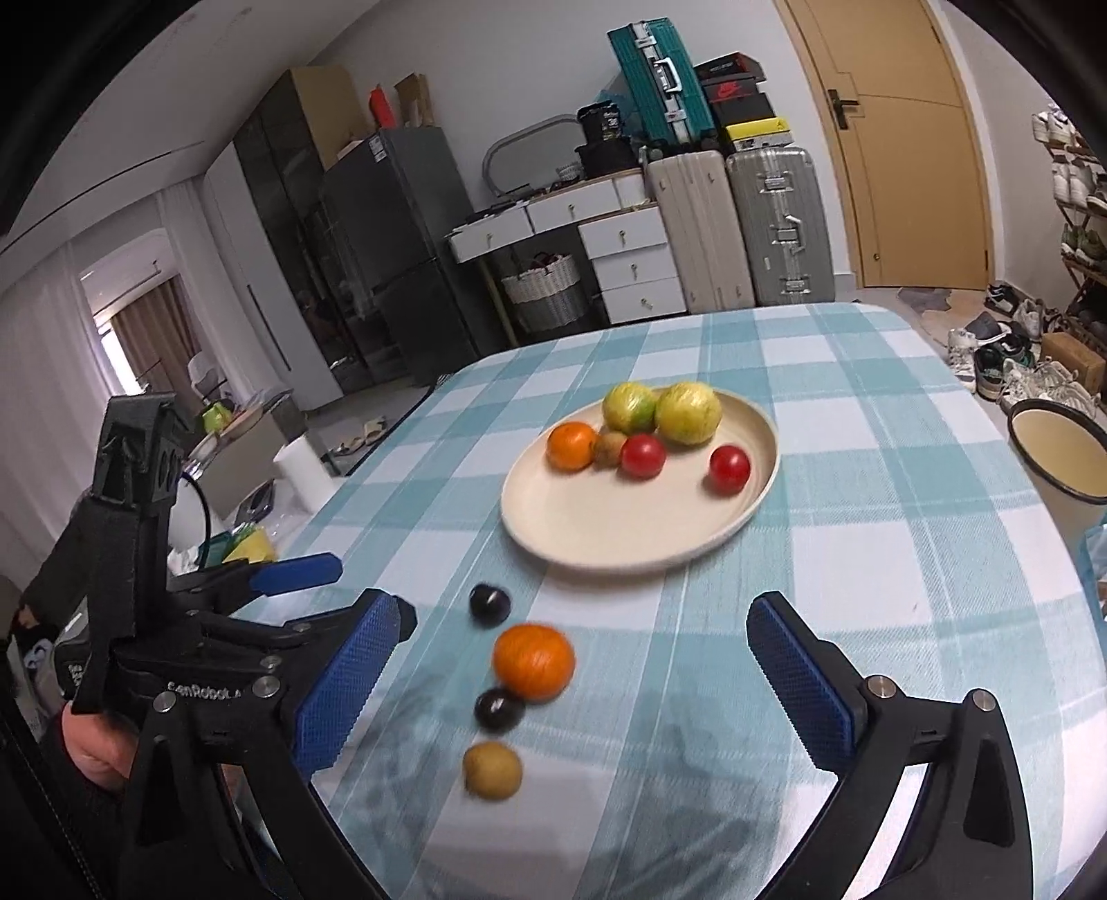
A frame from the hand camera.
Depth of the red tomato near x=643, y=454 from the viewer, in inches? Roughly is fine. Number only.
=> 11
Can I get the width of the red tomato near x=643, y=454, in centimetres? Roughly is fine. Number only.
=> 3
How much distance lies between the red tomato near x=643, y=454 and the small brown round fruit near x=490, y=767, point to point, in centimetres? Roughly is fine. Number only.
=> 22
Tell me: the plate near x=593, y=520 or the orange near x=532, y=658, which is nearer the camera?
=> orange
